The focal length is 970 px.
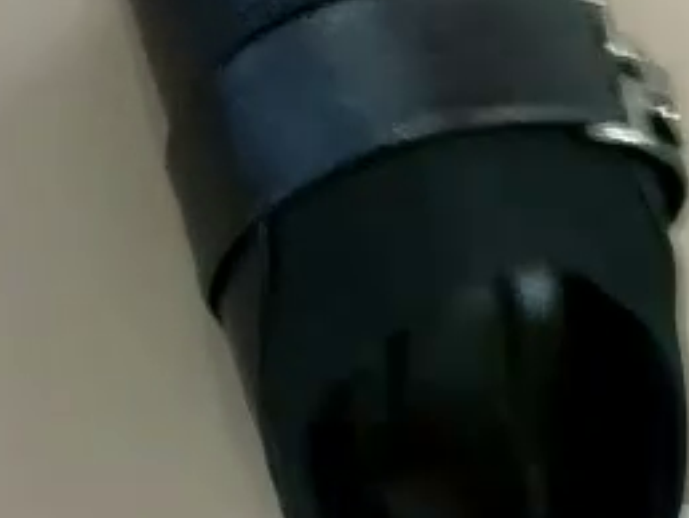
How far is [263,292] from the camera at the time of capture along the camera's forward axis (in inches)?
4.83

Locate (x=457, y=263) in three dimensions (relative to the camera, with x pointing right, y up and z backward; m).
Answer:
(0.014, 0.000, -0.115)

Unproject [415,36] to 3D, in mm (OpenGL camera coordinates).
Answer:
(9, 28, -120)

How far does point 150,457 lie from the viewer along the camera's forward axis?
22.7 cm

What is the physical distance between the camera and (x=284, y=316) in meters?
0.120

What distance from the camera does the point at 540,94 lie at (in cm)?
12.1

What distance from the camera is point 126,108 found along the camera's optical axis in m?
0.198

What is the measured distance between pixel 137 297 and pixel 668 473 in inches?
4.73

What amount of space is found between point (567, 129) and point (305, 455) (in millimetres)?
55

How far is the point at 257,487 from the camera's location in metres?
0.236

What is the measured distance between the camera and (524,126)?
12.0 cm

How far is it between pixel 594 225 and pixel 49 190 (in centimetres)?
12.3

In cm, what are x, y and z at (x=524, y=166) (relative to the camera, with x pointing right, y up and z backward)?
(2.2, 1.2, -11.9)

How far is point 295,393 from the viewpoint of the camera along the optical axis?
12.0 centimetres

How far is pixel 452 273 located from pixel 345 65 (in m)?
0.029

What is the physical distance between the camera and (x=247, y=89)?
0.123 m

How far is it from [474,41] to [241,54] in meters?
0.030
